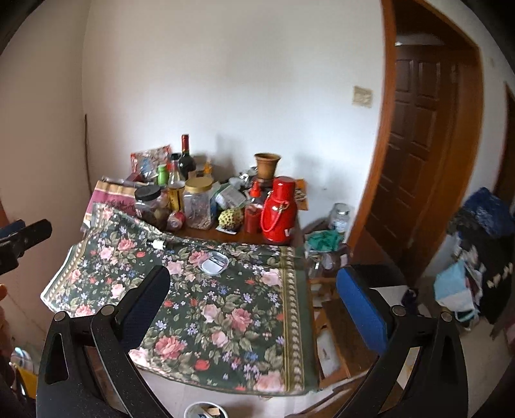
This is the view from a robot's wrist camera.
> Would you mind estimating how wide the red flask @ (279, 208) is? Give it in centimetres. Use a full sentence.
Edge to edge, the red flask @ (279, 208) spans 10.0 centimetres.
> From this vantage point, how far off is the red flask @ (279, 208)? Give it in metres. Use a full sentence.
The distance between the lens and the red flask @ (279, 208) is 0.533 metres.
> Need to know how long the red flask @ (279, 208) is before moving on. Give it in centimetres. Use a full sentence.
The span of the red flask @ (279, 208) along its longest direction is 19.9 centimetres.
